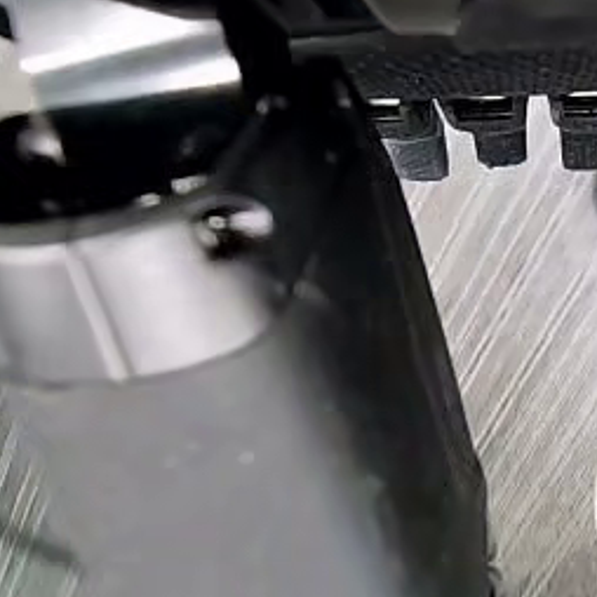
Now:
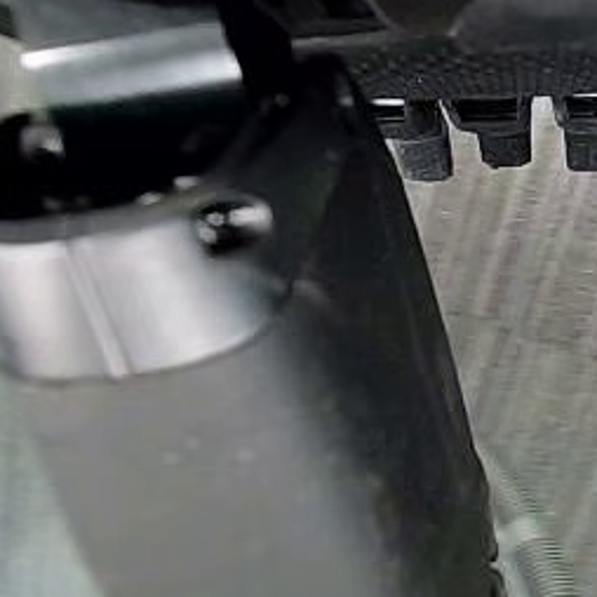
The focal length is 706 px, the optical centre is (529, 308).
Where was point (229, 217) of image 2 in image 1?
on the gripper
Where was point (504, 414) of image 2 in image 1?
hidden
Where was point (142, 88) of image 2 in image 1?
moved
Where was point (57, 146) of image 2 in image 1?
on the gripper
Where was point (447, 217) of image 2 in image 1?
hidden
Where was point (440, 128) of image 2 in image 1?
on the gripper
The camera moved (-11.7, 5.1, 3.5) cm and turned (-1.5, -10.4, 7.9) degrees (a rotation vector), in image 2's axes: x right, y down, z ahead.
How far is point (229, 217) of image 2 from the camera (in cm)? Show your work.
In image 1: it moves with the camera, so can't triangulate
Depth ≈ 4.4 cm
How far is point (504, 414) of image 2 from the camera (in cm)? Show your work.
In image 1: hidden, so can't triangulate
Depth ≈ 68.9 cm
